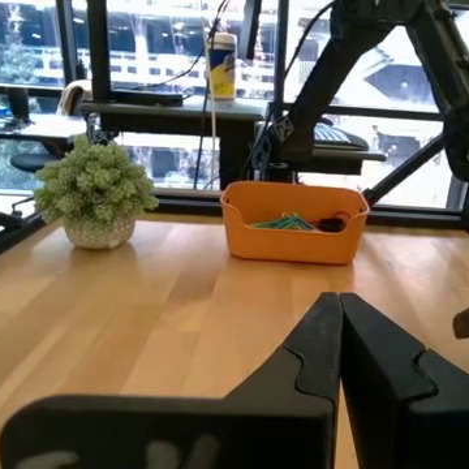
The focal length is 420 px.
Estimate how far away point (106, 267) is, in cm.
53.4
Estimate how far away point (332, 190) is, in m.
0.670
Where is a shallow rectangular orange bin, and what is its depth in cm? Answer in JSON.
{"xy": [255, 202], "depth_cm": 68.2}
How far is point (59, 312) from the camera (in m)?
0.431
